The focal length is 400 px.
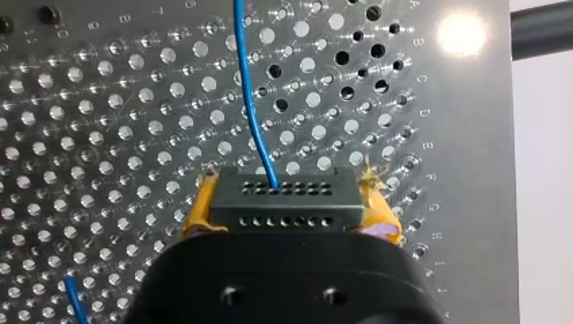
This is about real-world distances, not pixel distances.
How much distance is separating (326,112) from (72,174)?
172 millimetres

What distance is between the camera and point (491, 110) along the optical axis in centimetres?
23.6

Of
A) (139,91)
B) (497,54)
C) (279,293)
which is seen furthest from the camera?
(139,91)

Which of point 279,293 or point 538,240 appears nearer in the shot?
point 279,293

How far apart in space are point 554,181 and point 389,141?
0.413 ft

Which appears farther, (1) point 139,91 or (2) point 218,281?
(1) point 139,91

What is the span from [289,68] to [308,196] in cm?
14.1

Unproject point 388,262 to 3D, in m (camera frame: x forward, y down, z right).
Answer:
(0.080, 0.019, 0.020)

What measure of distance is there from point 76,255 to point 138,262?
1.76 inches

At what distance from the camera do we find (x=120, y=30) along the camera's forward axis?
0.239 meters

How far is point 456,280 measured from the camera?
0.269 m

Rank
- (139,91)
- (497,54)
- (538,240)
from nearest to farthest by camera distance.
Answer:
(497,54) < (139,91) < (538,240)

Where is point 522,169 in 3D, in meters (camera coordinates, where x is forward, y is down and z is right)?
(0.277, 0.002, 0.161)

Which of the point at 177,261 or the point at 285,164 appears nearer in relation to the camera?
the point at 177,261

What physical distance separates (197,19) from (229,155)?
0.271ft

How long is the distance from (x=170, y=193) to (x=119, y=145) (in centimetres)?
4.5

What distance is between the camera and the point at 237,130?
25.3cm

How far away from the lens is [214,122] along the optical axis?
0.251m

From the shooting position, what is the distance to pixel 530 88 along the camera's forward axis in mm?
262

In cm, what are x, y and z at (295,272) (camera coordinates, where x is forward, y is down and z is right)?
(7.6, 2.0, 0.2)

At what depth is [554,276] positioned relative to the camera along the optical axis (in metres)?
0.287

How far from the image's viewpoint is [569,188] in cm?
27.5

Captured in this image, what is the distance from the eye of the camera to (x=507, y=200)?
9.87 inches
